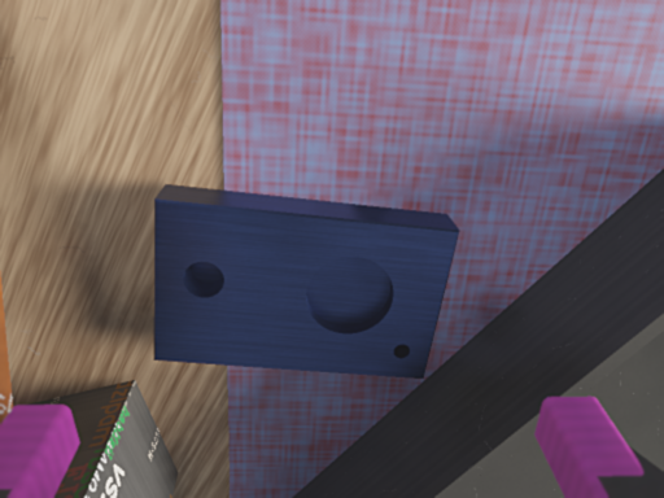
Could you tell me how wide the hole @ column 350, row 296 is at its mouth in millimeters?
24
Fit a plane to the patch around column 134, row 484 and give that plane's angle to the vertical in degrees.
0
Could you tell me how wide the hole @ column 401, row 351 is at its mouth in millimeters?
5
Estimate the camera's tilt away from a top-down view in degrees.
24
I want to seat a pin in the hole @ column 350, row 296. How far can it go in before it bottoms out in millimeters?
5
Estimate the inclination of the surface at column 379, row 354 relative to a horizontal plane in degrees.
0
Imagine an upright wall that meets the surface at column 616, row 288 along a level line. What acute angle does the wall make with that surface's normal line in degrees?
90
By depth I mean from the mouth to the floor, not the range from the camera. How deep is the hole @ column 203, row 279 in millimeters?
9
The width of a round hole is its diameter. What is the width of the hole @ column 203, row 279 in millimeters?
11
